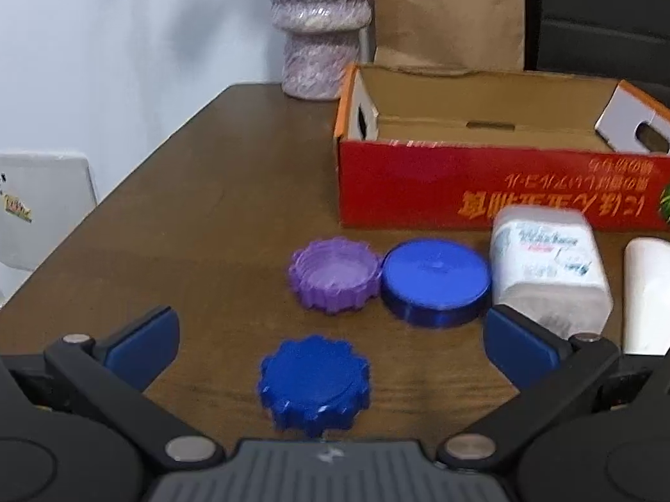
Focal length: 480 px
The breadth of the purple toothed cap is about 53 millimetres.
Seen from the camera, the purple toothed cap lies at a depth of 274 millimetres.
